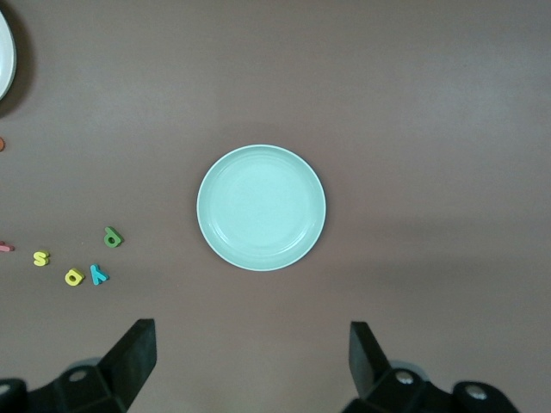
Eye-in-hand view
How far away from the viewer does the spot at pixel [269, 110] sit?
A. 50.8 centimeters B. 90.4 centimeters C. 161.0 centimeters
A
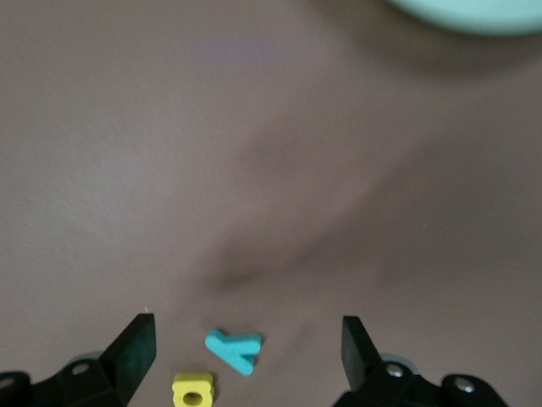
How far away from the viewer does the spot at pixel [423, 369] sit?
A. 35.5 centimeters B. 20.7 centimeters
B
